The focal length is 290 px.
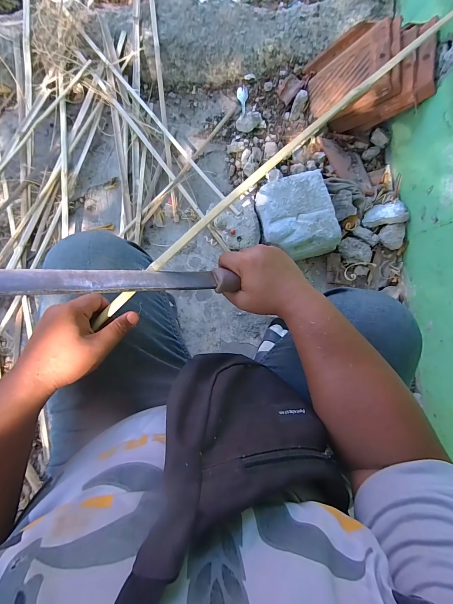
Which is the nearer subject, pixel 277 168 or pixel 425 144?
pixel 425 144

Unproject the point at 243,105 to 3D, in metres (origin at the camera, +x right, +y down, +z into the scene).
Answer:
(0.056, -0.637, 0.926)

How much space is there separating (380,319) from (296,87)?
0.866 metres

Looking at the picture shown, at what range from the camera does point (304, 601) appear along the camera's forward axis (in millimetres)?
173

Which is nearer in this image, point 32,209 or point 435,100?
point 435,100

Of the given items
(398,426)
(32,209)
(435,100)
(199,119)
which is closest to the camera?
(398,426)

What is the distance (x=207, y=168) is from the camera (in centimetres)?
89.5

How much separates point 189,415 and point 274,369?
189mm

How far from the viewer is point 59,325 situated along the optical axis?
313 mm

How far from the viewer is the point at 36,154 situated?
866mm

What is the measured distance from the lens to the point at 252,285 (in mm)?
366

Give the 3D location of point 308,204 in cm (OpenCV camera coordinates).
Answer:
(22.4, -26.5, 78.0)

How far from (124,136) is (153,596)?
1.002 metres

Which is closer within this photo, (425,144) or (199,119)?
(425,144)

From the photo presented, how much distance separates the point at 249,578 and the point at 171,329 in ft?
1.013

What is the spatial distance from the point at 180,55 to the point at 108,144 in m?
0.363

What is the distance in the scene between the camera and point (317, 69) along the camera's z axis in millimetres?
882

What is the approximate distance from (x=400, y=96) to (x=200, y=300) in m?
0.736

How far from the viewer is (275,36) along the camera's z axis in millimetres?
898

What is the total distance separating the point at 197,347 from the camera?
78.2 centimetres

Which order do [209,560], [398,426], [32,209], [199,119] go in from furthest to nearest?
1. [199,119]
2. [32,209]
3. [398,426]
4. [209,560]

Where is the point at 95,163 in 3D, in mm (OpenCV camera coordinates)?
(-402, -425, 879)

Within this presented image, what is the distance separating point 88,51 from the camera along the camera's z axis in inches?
33.36
